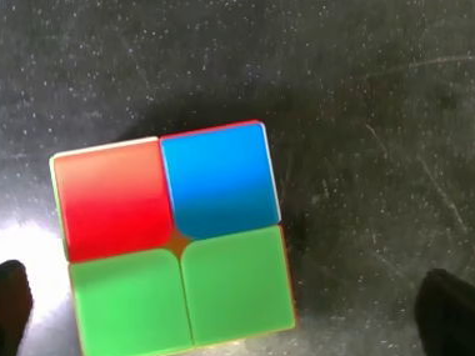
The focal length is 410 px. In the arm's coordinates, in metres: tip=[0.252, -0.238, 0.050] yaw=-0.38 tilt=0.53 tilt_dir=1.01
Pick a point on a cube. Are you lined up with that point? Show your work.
Cube: pixel (170, 240)
Going straight down, the gripper lands at: (225, 273)
Gap right in the image: about -0.013 m
Gap up in the image: about 0.008 m
Image right, in the arm's axes = (cos(yaw), sin(yaw)) = (cos(-0.38), sin(-0.38)) = (0.929, -0.371)
Image up, in the arm's axes = (-sin(yaw), cos(yaw)) = (0.371, 0.929)
Move = gap right * image right + gap up * image up = -0.013 * (0.929, -0.371) + 0.008 * (0.371, 0.929) = (-0.009, 0.012) m
Target = tip + move = (0.252, -0.238) + (-0.009, 0.012) = (0.243, -0.226) m
Length of the move = sqrt((-0.009)^2 + 0.012^2) = 0.015 m
Lined up (within 0.02 m)? 0.015 < 0.02, so yes
